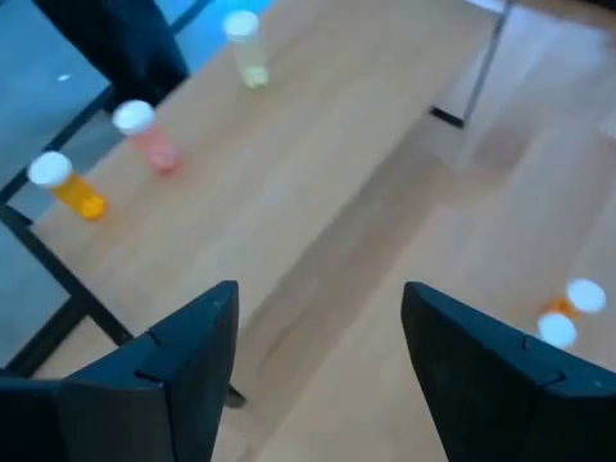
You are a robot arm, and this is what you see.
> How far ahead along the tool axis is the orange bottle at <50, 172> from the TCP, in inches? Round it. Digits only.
7
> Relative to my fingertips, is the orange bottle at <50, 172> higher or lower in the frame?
Higher
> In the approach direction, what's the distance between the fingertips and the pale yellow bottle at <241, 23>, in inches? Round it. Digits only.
10
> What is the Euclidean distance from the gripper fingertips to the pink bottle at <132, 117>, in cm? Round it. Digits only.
24
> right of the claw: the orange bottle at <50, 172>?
No
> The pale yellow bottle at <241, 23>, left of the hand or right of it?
left
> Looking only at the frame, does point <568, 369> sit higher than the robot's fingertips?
No
